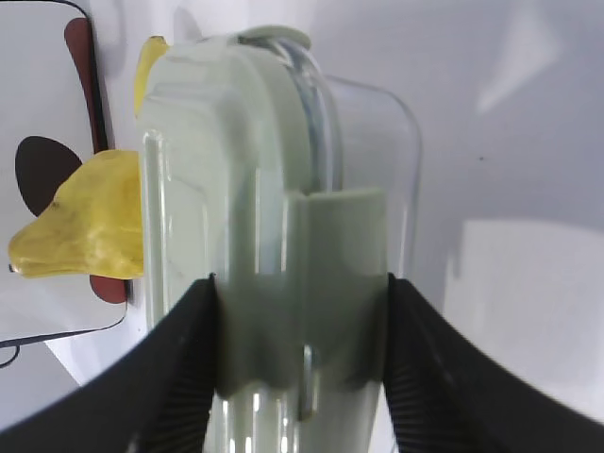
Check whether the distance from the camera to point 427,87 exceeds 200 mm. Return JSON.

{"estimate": false}

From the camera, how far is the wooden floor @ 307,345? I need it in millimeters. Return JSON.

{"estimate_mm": null}

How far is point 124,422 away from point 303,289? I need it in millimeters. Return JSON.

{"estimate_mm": 40}

